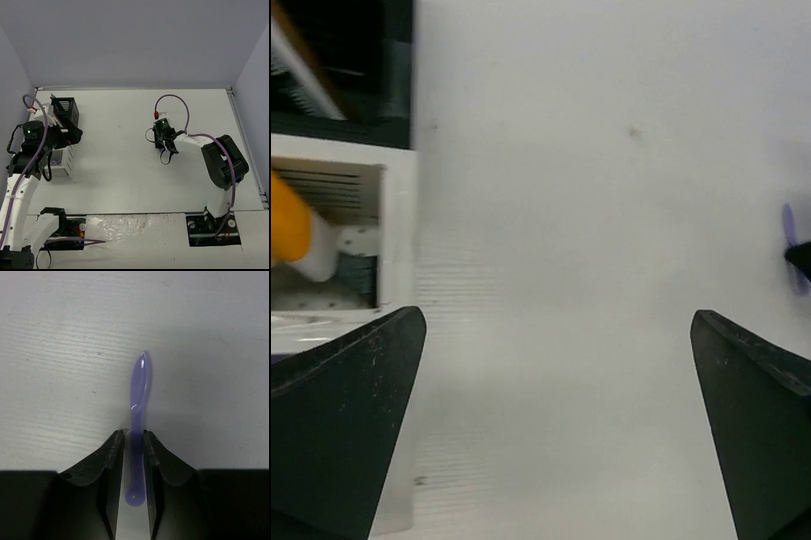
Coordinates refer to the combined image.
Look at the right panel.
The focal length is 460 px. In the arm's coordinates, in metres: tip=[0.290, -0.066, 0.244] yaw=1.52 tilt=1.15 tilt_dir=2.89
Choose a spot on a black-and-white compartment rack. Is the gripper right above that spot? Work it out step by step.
Black-and-white compartment rack: pixel (398, 211)
Going straight down, the gripper lands at: (449, 347)
Gap right in the picture ≈ -0.049 m
Gap up in the picture ≈ 0.061 m
Picture right, in the arm's axes = (cos(yaw), sin(yaw)) = (cos(1.52), sin(1.52)) = (0.051, 0.999)
Picture up, in the arm's axes = (-sin(yaw), cos(yaw)) = (-0.999, 0.051)
Move = gap right · picture right + gap up · picture up = -0.049 · (0.051, 0.999) + 0.061 · (-0.999, 0.051) = (-0.063, -0.046) m
Goal = tip + move = (0.290, -0.066) + (-0.063, -0.046) = (0.227, -0.112) m
Length of the move = √((-0.063)² + (-0.046)²) = 0.078 m
Lined up (within 0.02 m)? 0.078 ≥ 0.02, so no
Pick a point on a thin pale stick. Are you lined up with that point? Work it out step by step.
Thin pale stick: pixel (275, 45)
Going straight down, the gripper lands at: (449, 347)
Gap right in the picture ≈ -0.118 m
Gap up in the picture ≈ 0.146 m
Picture right, in the arm's axes = (cos(yaw), sin(yaw)) = (cos(1.52), sin(1.52)) = (0.051, 0.999)
Picture up, in the arm's axes = (-sin(yaw), cos(yaw)) = (-0.999, 0.051)
Move = gap right · picture right + gap up · picture up = -0.118 · (0.051, 0.999) + 0.146 · (-0.999, 0.051) = (-0.152, -0.110) m
Goal = tip + move = (0.290, -0.066) + (-0.152, -0.110) = (0.138, -0.176) m
Length of the move = √((-0.152)² + (-0.110)²) = 0.188 m
Lined up (within 0.02 m)? 0.188 ≥ 0.02, so no
